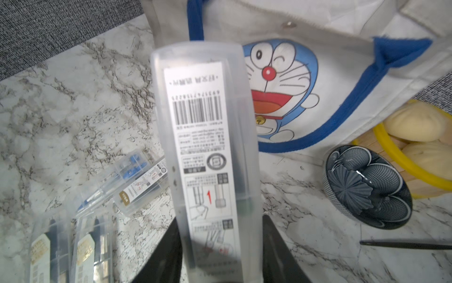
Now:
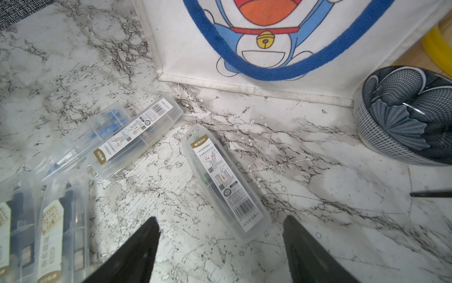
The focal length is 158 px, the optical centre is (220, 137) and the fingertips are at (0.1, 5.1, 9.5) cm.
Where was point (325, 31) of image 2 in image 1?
[301, 121]
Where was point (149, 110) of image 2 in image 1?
[165, 158]
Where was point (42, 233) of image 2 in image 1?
[77, 263]
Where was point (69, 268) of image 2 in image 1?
out of view
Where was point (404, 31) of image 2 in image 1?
[353, 128]
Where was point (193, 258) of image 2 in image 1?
out of view
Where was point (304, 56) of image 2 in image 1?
[287, 132]
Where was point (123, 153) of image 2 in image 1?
[143, 196]
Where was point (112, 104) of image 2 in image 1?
[133, 150]
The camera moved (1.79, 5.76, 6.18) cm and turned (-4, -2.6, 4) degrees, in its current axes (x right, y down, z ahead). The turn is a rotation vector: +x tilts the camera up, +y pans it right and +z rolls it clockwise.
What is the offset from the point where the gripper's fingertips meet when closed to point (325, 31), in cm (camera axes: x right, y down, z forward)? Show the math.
In image 1: (301, 121)
Lens distortion: small
Without the rotation = (301, 121) rotated by (4, 2.6, -4) degrees = (309, 103)
Disparity in y = 103 − 31 = 72 px
Pixels from centre = 103 − 137 = -34 px
Depth = (focal length × move down − pixels from centre × move ahead) / disparity = (158 × 5.76 − (-34) × 6.18) / 72 = (910.08 − (-210.12)) / 72 = 1120.2 / 72 = 15.6 cm
Right of the camera ≈ 10.4 cm
Down from the camera ≈ -9.7 cm
From the fingertips = (right, down, depth) − fingertips = (10.4, -9.7, 15.6) − (0.1, 5.1, 9.5) = (10.3, -14.8, 6.1) cm
Between the fingers? no
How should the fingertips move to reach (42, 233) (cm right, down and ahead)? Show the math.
In image 1: (77, 263)
Lens distortion: small
Without the rotation = (77, 263) rotated by (4, 2.6, -4) degrees = (104, 250)
Disparity in x = 104 − 42 = 62 px
Pixels from centre = 104 − 220 = -116 px
Depth = (focal length × move right − pixels from centre × move ahead) / disparity = (158 × 1.79 − (-116) × 6.18) / 62 = (282.82 − (-716.88)) / 62 = 999.7 / 62 = 16.1 cm
Right of the camera ≈ -18.1 cm
Down from the camera ≈ 9.2 cm
From the fingertips = (right, down, depth) − fingertips = (-18.1, 9.2, 16.1) − (0.1, 5.1, 9.5) = (-18.2, 4.1, 6.6) cm
Between the fingers? no
